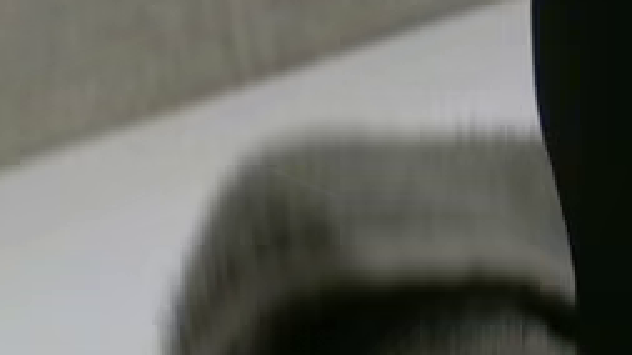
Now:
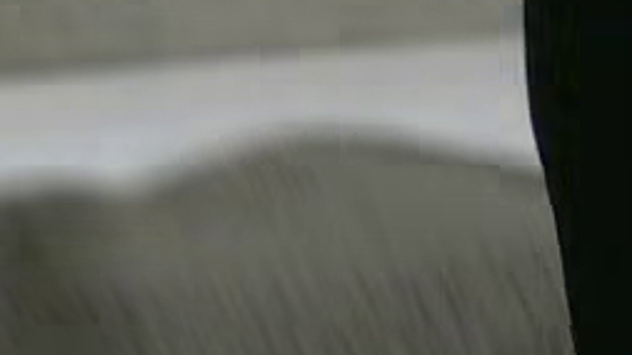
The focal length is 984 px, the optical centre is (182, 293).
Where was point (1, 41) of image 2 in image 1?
[373, 5]
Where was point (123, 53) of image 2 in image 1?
out of view
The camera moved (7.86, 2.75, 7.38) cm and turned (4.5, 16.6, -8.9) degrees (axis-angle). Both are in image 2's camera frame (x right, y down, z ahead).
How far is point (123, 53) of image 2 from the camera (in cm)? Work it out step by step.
In image 1: out of view, so can't triangulate
Depth by eye ≈ 71.9 cm
